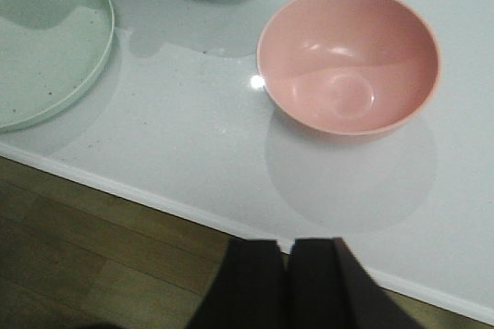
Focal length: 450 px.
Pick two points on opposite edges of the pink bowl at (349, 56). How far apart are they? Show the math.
Actual size ≈ 13.6 cm
Edges: (257, 60), (438, 60)
Size in the image = 438 - 257 = 181 px
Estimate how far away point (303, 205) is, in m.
0.35
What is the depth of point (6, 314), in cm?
105.7
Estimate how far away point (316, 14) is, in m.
0.38
